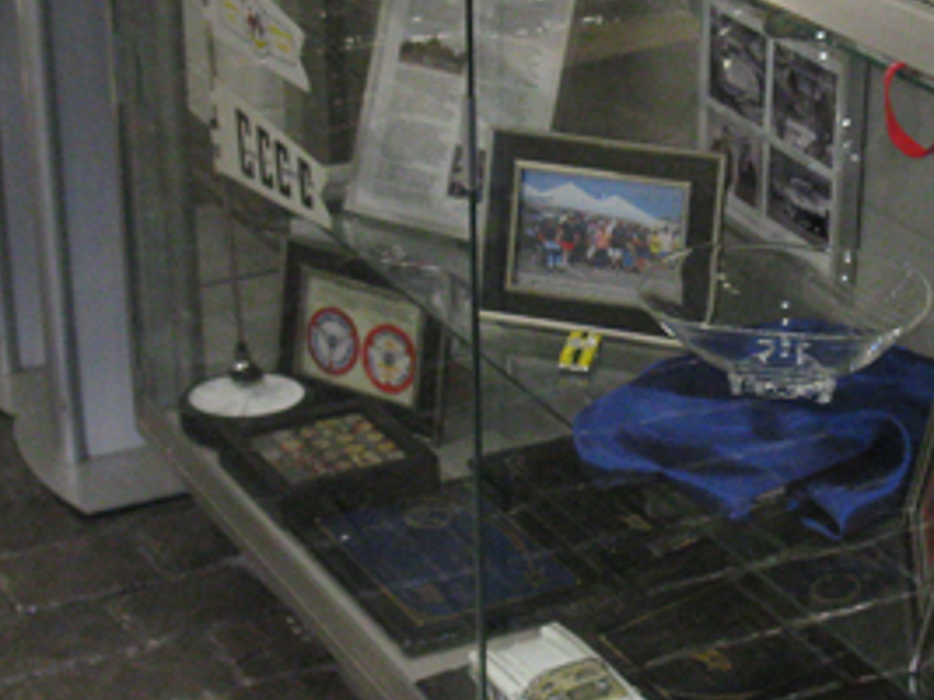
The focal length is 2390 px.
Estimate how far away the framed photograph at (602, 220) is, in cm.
255.3
